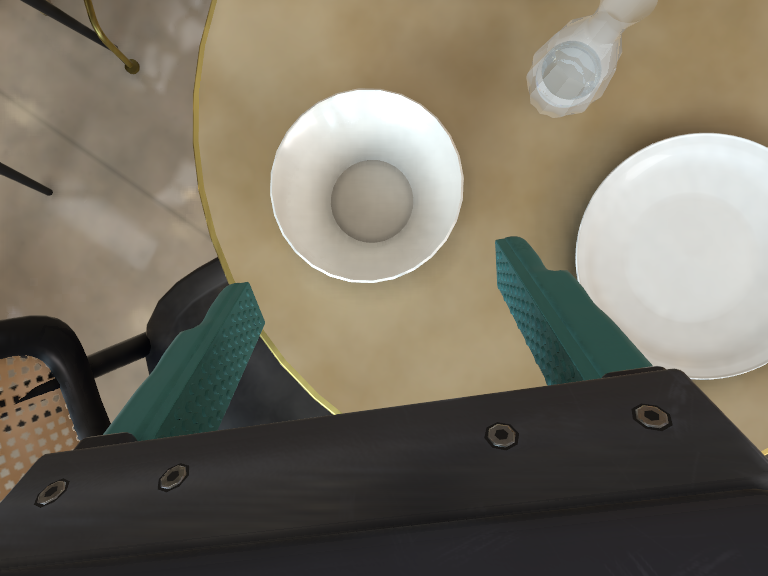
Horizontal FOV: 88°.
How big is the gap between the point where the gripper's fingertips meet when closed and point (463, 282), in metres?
0.210

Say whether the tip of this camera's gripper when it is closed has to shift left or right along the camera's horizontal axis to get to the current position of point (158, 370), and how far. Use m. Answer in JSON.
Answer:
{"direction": "left", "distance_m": 0.059}

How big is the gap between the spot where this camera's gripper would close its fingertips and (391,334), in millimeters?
205

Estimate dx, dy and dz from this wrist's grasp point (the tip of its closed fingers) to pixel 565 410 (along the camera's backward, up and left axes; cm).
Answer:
(9.4, -2.0, -3.1)

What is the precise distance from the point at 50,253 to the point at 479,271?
1332 mm

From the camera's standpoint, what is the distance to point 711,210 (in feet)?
1.088

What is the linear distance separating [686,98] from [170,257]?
1.183 metres

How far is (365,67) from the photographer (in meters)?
0.352

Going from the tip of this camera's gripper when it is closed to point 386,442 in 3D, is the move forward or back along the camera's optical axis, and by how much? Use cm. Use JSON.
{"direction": "back", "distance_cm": 9.3}

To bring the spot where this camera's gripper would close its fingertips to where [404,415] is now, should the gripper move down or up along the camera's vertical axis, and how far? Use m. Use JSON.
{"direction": "down", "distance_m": 0.022}

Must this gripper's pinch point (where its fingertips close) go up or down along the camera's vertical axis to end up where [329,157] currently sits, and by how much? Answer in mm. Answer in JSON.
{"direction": "up", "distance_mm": 107}

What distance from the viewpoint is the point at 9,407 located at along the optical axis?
1.508 ft

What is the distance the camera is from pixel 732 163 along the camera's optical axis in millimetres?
325

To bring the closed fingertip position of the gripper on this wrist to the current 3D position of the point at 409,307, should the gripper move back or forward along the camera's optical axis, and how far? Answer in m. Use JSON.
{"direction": "forward", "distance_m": 0.199}

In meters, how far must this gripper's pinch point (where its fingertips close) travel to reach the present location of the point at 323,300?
0.210

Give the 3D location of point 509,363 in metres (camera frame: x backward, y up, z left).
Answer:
(-0.348, -0.066, -0.110)

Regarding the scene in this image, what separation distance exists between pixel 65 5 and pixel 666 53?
1.543m

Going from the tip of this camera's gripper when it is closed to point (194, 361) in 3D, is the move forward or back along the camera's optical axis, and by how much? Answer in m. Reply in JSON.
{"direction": "back", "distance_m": 0.041}

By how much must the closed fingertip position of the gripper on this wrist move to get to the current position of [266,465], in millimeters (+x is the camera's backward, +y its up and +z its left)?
(92, -29, 14)

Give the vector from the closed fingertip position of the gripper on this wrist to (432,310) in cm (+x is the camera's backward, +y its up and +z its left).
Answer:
(-19.8, -2.2, -4.7)
